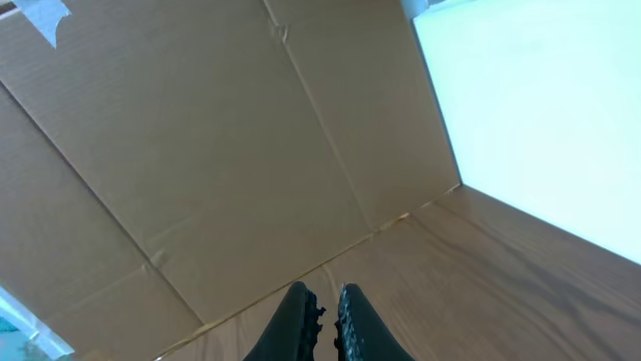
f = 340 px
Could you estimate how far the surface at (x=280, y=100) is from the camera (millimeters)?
568 mm
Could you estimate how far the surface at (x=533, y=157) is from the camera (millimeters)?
485 mm
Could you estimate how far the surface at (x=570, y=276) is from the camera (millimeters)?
426 mm
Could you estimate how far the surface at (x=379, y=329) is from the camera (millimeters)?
67 mm
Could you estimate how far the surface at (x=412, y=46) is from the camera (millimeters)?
601 mm
